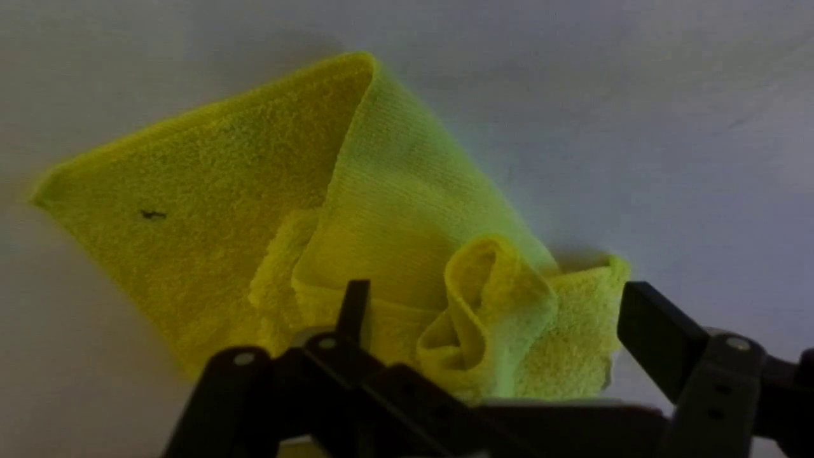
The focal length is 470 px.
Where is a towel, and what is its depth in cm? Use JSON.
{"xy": [408, 191], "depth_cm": 18.8}
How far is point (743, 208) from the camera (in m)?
0.209
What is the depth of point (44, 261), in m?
0.231
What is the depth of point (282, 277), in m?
0.201
